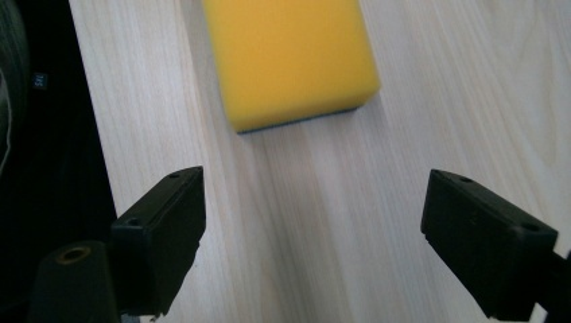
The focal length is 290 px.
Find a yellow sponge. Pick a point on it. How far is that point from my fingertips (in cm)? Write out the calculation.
Where the fingertips would meet: at (308, 178), depth ≈ 11.2 cm
Yellow sponge: at (296, 67), depth ≈ 12.7 cm
Ahead = object depth - fingertip depth = 12.7 - 11.2 = 1.5 cm
Right of the fingertips ≈ -0.4 cm
Down from the fingertips ≈ -4.7 cm
Straight-line distance = √(ahead² + right² + down²) = √(1.5² + (-0.4)² + (-4.7)²) = 4.9 cm
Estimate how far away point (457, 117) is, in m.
0.164
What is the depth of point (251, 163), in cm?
15.8
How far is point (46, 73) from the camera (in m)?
0.252
